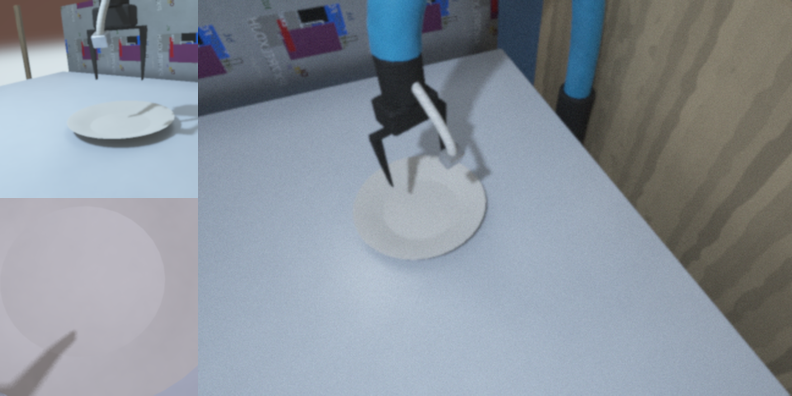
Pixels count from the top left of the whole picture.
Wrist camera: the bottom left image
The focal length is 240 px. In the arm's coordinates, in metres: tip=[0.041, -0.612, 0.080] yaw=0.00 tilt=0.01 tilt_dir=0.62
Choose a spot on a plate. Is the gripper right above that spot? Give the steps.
Plate: at (82, 271)
Where the gripper would land: (75, 285)
Offset right in the picture ≈ 0.006 m
Offset up in the picture ≈ 0.014 m
Picture right, in the arm's axes = (cos(yaw), sin(yaw)) = (cos(0.00), sin(0.00)) = (1.000, 0.000)
Picture up, in the arm's axes = (-sin(yaw), cos(yaw)) = (0.000, 1.000)
Move = offset right × picture right + offset up × picture up = 0.006 × (1.000, 0.000) + 0.014 × (0.000, 1.000) = (0.006, 0.014) m
Target = tip + move = (0.041, -0.612) + (0.006, 0.014) = (0.047, -0.598) m
Length of the move = √(0.006² + 0.014²) = 0.015 m
Lined up (within 0.02 m)? 0.015 < 0.02, so yes
